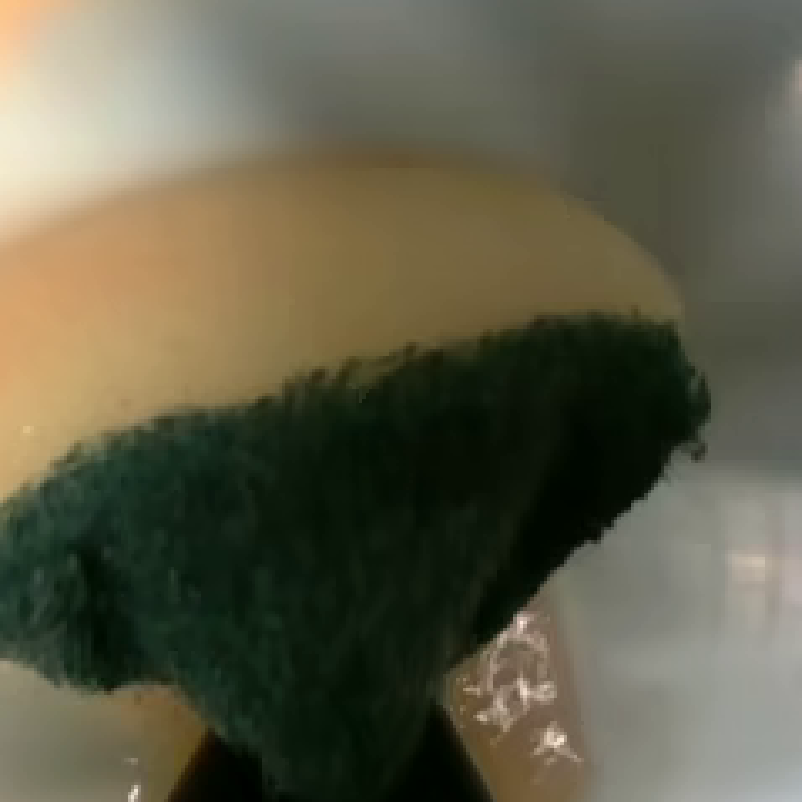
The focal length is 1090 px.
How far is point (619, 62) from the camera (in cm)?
9.0
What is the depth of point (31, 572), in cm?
8.4
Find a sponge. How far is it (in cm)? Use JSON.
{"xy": [256, 421], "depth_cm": 8.0}
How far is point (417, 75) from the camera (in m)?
0.086
